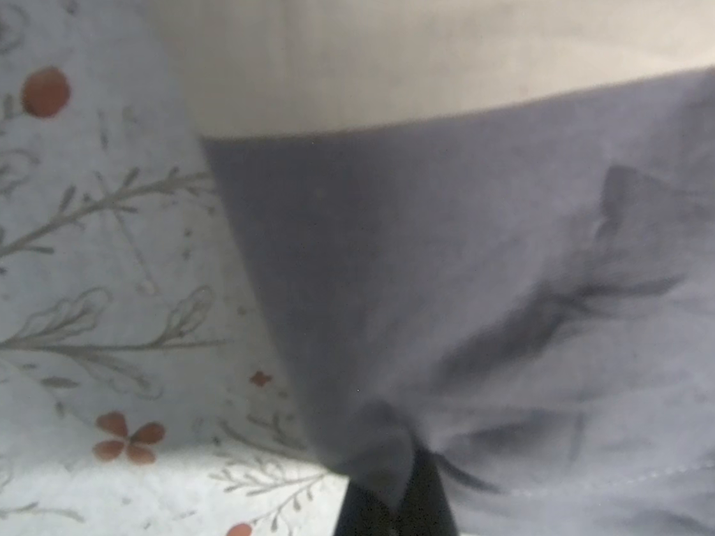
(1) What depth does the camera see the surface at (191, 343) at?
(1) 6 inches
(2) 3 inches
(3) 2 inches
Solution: 2
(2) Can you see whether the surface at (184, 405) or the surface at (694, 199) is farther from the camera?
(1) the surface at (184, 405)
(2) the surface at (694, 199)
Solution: 1
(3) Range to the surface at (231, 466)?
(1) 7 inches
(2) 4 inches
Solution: 2
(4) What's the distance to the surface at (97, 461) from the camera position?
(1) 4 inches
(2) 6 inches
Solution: 1
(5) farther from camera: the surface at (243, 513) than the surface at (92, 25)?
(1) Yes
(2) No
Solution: 1
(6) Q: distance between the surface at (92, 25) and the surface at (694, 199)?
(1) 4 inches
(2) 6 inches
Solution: 1
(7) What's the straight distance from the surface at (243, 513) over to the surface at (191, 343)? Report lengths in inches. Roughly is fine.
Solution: 2 inches
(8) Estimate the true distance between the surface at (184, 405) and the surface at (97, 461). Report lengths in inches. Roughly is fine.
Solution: 1 inch
